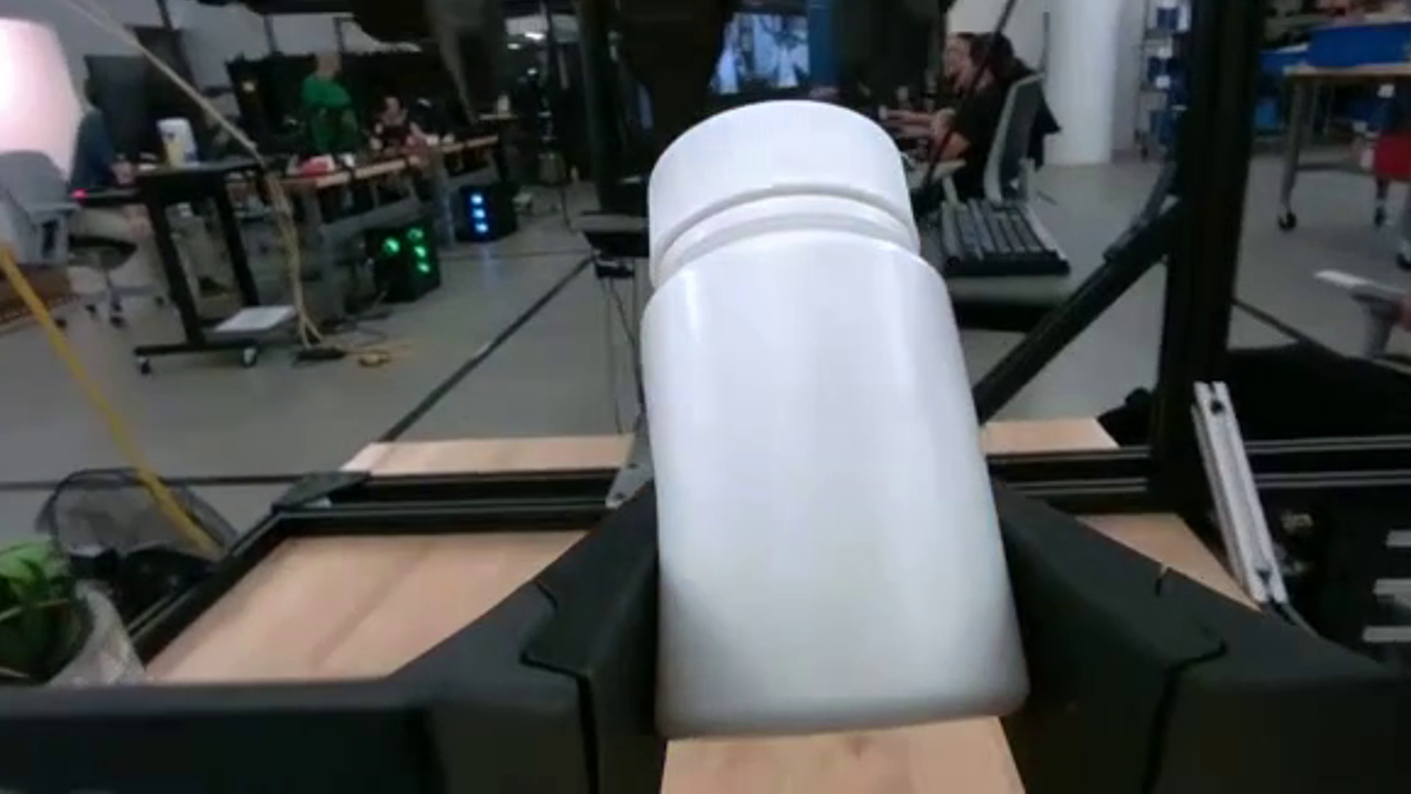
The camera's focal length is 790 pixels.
Query: how wide the white bottle at pixel (838, 607) is? Report lengths in centimetres.
Result: 3.4
Query: Looking at this photo, what's the depth of the white bottle at pixel (838, 607)? Report lengths in centimetres.
Result: 7.1
